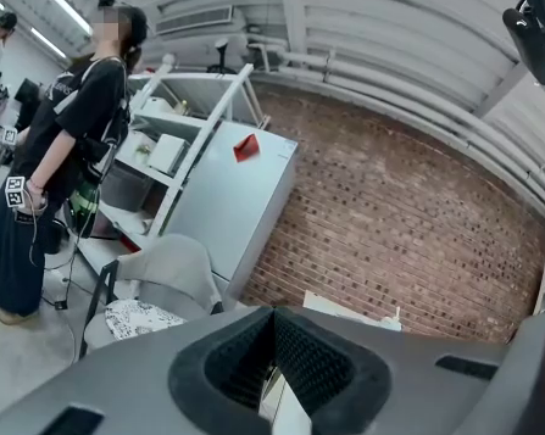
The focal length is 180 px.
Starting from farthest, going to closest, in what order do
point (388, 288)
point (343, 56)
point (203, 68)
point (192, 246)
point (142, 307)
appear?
point (203, 68) > point (343, 56) > point (388, 288) > point (192, 246) > point (142, 307)

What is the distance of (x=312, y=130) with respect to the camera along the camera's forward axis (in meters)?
1.683

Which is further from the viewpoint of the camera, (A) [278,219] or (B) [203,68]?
(B) [203,68]

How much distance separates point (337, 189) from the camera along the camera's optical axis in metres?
1.553

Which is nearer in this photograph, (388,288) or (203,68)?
(388,288)

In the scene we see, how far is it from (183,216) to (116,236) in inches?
55.26

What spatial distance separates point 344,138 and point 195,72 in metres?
2.139

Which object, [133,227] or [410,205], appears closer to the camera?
[133,227]

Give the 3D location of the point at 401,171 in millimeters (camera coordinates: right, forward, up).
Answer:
(1188, 1474, 426)

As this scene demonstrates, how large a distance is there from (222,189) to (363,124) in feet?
5.008

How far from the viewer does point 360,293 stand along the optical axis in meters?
1.375

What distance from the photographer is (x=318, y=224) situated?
152.9 cm

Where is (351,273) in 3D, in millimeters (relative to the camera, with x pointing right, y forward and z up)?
(650, 1416, -462)

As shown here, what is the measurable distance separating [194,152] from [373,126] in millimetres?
1657

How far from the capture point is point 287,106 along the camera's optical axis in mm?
1785

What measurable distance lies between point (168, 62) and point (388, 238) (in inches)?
106.17

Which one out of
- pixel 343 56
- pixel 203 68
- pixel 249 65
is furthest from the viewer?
pixel 203 68

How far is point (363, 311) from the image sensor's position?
1341mm

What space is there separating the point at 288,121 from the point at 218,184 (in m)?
1.160

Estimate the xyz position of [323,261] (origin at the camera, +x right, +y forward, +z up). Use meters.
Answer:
(0.422, 1.472, -0.363)

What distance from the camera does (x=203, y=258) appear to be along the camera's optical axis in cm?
92.4

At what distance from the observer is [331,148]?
1624 mm

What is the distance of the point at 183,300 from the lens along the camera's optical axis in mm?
928
